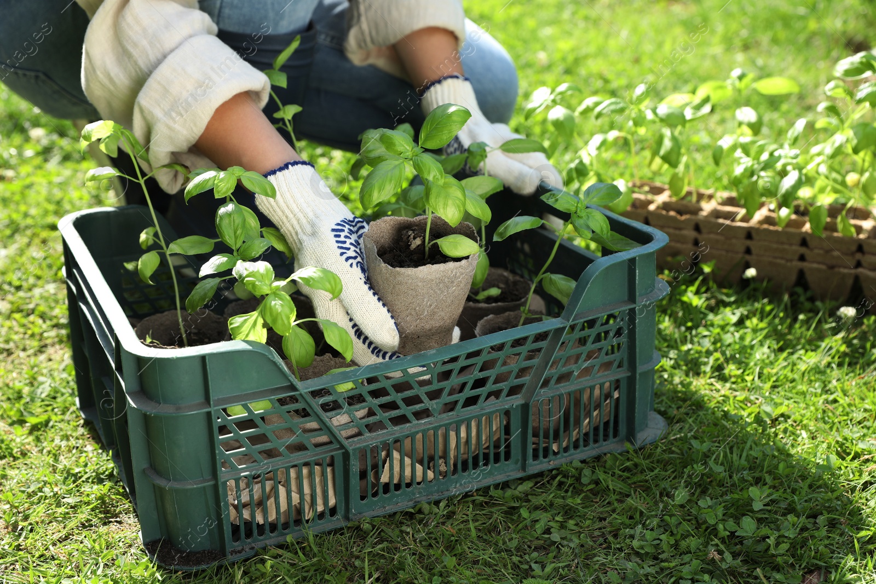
How far is the gardening glove at (333, 253) from me, looking through this camera? (in feet) No need to be exact. Tell me briefly.
About 4 ft.
How far is the plant stem at (161, 243) from me, looking through this camera? (in feet) No need to be exact. Tell me briefly.
About 4 ft.
How far is the green plastic crate at (370, 420) from me, looking through this camera? (in feet) No need to be exact. Tell me briefly.
About 4 ft.
How far is the spot at (540, 473) from me, looking through this camera? (in feet) No need to be exact. Tell me briefly.
About 4 ft.
How far is the spot at (852, 134) from me, looking through this camera? (in feet) No need to be exact. Tell me briefly.
About 5 ft.
How far is the spot at (42, 385) from me, looking through this camera? (in feet) No need to be exact. Tell me briefly.
About 4 ft.
